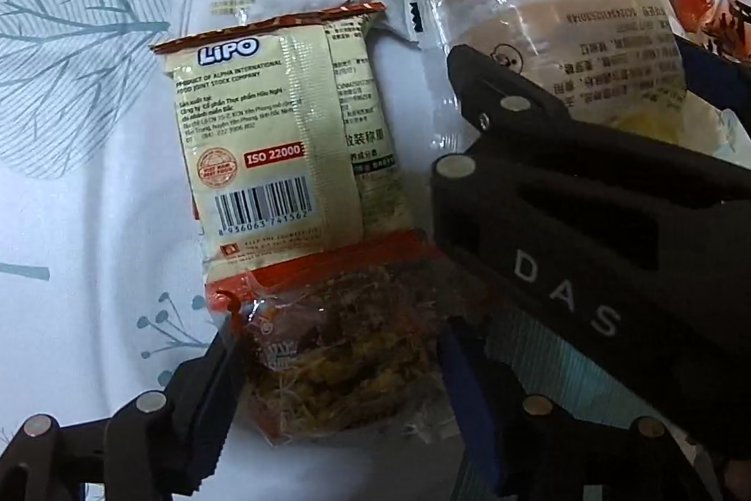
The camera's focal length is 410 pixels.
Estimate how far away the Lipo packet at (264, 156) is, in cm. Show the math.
Real size ≈ 5.8 cm
Opposite edges: (188, 173), (388, 129)
Size in the image = sqrt((388 - 188)^2 + (173 - 129)^2) = 205 px
Depth = focal length * real size / size in the image = 410 * 5.8 / 205 = 11.6 cm
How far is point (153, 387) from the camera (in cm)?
11.8
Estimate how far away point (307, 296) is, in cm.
11.2
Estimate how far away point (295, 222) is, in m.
0.114
